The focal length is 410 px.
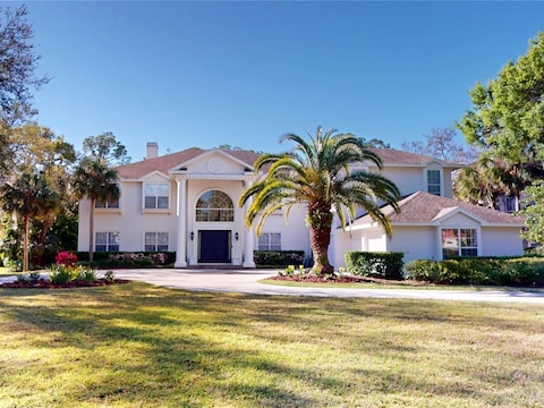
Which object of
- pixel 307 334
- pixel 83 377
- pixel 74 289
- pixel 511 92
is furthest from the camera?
pixel 511 92

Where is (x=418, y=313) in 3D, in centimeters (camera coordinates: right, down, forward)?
(328, 247, 952)

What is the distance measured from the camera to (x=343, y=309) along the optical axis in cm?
972

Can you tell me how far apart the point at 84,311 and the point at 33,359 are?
3.85 m

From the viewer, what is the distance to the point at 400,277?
18.3m

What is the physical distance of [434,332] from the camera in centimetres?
743

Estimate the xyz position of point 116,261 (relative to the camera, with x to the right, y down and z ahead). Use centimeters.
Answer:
(-1052, 386, 2681)

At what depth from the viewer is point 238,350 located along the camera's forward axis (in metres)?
5.80

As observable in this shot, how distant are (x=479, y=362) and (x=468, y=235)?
53.8 feet

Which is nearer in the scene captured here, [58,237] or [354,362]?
[354,362]

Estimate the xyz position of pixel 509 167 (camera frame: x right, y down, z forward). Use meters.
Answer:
(15.07, -2.35, 27.45)

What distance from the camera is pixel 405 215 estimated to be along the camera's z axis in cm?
2032

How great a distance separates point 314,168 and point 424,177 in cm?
1306

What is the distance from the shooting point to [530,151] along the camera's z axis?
26.8 m

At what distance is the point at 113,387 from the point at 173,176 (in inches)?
927

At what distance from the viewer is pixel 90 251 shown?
26904mm

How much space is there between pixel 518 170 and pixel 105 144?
44.1 m

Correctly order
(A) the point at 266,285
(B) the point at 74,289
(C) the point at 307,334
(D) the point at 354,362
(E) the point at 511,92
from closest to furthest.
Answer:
1. (D) the point at 354,362
2. (C) the point at 307,334
3. (B) the point at 74,289
4. (A) the point at 266,285
5. (E) the point at 511,92

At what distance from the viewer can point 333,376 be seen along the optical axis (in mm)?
4800

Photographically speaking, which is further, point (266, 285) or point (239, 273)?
point (239, 273)

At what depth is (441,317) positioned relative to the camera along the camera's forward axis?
29.5ft

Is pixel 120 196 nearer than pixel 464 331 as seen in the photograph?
No

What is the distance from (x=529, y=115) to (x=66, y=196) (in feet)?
94.9
